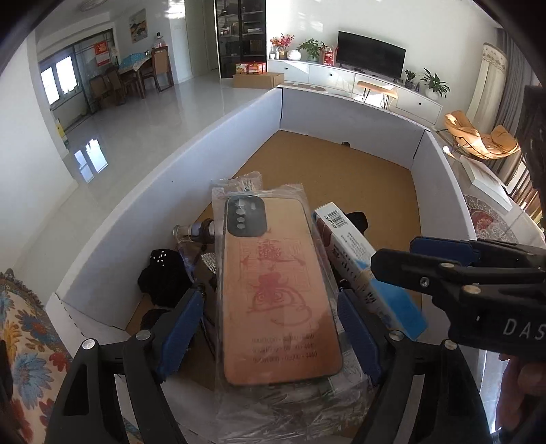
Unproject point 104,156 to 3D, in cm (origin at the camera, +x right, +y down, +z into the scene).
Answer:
(-163.0, -79.8, 151.4)

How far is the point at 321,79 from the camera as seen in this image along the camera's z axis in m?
2.148

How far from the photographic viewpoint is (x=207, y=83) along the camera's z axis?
2.750m

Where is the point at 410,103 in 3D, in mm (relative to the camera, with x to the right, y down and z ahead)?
(1830, -1703, 1828)

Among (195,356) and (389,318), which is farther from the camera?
(195,356)

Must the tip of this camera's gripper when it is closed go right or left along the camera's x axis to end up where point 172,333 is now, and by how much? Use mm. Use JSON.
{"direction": "left", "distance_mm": 37}

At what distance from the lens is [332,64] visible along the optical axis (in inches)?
76.76

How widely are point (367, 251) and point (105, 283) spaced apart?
22.5 centimetres

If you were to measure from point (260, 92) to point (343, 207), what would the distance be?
2658 mm

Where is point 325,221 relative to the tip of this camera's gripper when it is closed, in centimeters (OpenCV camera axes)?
(5.1, -4.8, 5.0)

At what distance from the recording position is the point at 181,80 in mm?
3027

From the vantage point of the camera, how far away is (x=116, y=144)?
64.67 inches

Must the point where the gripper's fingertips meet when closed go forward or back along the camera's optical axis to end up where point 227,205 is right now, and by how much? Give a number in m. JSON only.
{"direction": "forward", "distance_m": 0.054}

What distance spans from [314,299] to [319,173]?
0.800 ft

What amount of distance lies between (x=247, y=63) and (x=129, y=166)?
212.9 cm

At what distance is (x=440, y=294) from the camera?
0.208ft

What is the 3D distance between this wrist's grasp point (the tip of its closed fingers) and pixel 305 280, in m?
0.026

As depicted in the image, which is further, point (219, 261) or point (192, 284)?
point (192, 284)

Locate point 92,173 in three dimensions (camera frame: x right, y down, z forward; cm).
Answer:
(-158.5, -57.3, 134.8)

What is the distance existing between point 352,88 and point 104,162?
2.961m

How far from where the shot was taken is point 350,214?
214 millimetres

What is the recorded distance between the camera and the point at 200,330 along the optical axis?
170 mm

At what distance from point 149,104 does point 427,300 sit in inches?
141.68

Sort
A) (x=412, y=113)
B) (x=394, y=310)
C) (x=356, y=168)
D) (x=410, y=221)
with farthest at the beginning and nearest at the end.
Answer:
(x=412, y=113), (x=356, y=168), (x=410, y=221), (x=394, y=310)

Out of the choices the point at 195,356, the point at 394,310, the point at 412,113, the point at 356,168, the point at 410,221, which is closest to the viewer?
the point at 394,310

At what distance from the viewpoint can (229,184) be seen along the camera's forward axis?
26.1 cm

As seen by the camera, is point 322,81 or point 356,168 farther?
point 322,81
